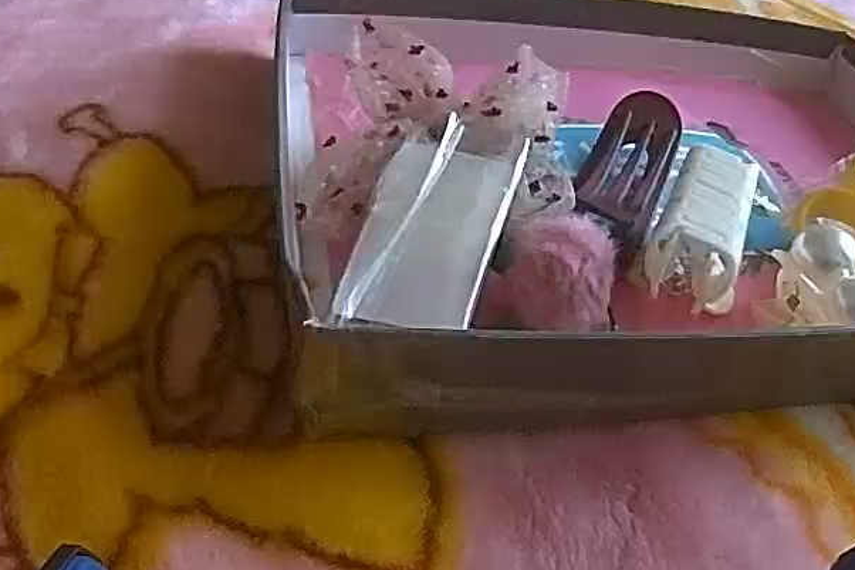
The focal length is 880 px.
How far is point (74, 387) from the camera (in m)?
0.226
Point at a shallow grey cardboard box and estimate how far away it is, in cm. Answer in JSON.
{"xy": [365, 377], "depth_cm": 21.6}
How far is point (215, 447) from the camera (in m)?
0.224
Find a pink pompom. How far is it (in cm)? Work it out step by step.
Pixel: (554, 287)
Edge pixels: (506, 266), (613, 277)
Apparent size = √((613 - 506)² + (277 - 266)²) = 108 px
Actual size ≈ 3.1 cm
Distance = focal length × actual size / apparent size = 880 × 3.1 / 108 = 25.3 cm
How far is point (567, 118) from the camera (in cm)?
37.1
